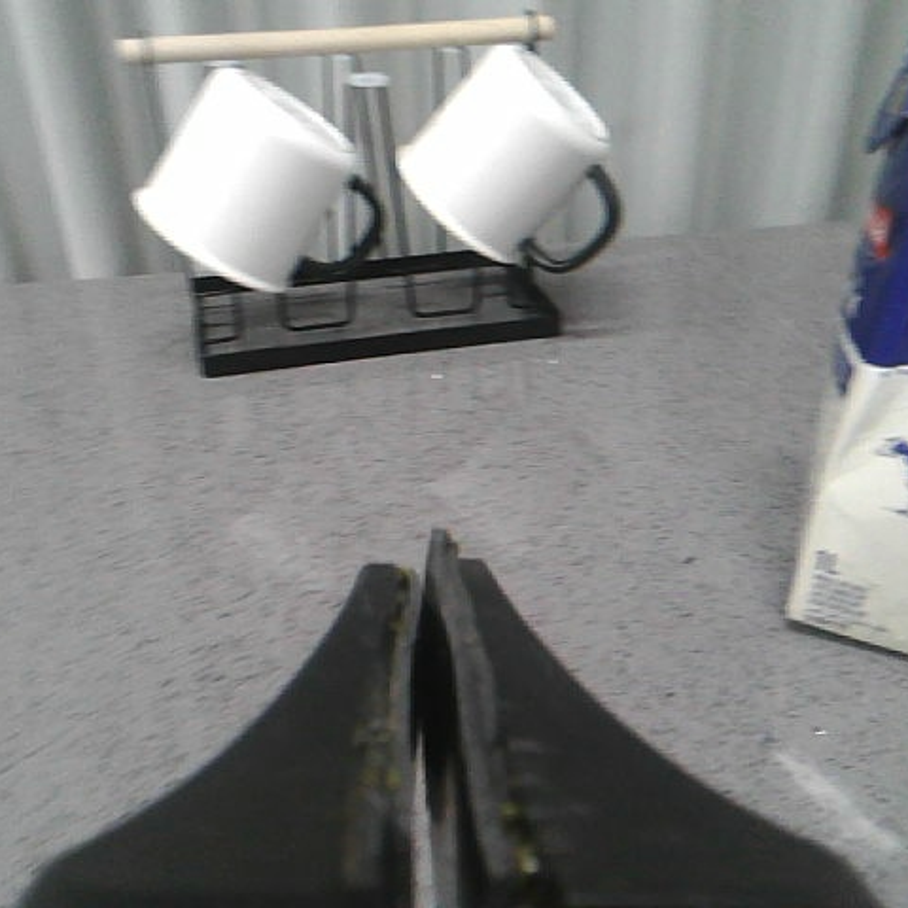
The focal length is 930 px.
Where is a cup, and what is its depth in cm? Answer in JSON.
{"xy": [246, 180], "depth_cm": 46.9}
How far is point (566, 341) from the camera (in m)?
0.576
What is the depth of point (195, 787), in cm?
6.8
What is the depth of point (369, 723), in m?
0.079
